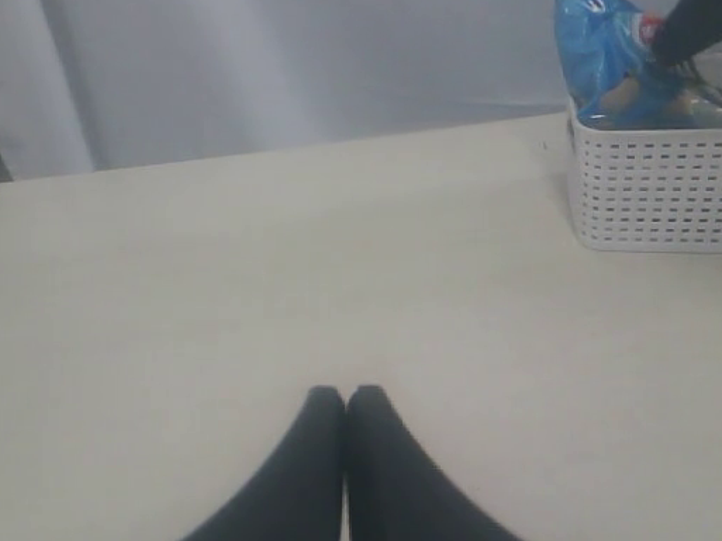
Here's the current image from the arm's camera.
> How far off is the spot at (462, 235) from whoever took this picture in millimeters? Answer in JSON.
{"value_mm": 550}
> Can you tell me whether the spot at (207, 274) or the spot at (103, 418) is closer to the camera? Answer in JSON.
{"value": "spot at (103, 418)"}
> Can you tell me which is farther away, the spot at (221, 28) or the spot at (384, 479)? Answer in JSON.
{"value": "spot at (221, 28)"}
> How long would a straight line from the spot at (16, 495) to the spot at (17, 10) be in millimeters? Answer in JSON.
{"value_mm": 468}
> If you measured from the camera, would the spot at (16, 495) or the spot at (17, 10) be closer? Answer in JSON.
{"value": "spot at (16, 495)"}
